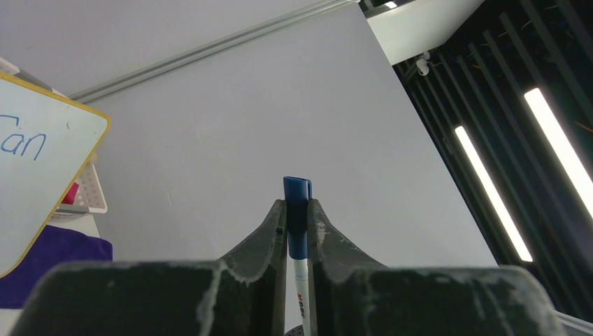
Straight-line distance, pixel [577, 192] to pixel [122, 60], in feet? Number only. 7.6
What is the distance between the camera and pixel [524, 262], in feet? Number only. 7.5
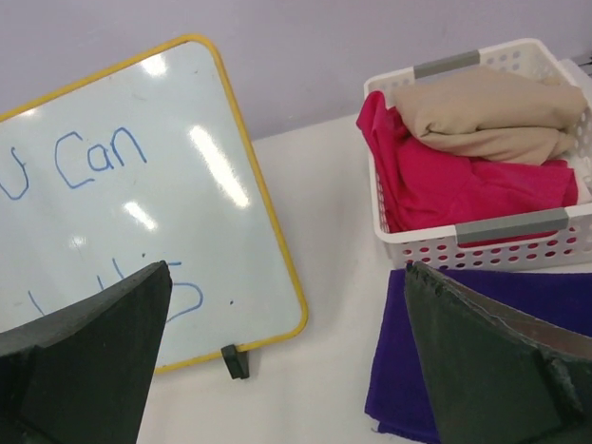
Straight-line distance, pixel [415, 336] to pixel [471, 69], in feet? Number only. 1.5
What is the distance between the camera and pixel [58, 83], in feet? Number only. 2.1
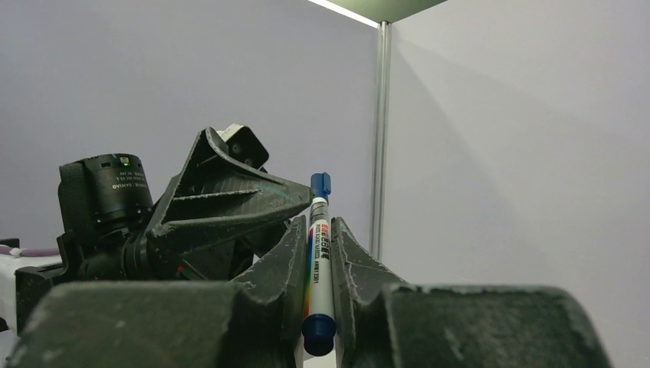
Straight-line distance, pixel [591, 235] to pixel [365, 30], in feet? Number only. 2.5
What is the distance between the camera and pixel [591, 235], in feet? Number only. 2.0
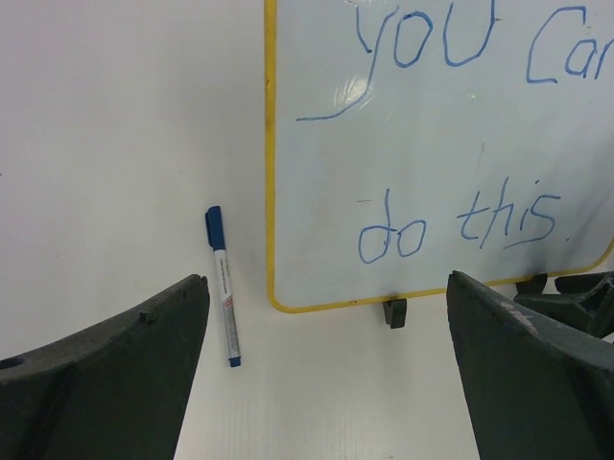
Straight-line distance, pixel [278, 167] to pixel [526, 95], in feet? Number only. 0.6
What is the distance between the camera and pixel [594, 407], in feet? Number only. 0.2
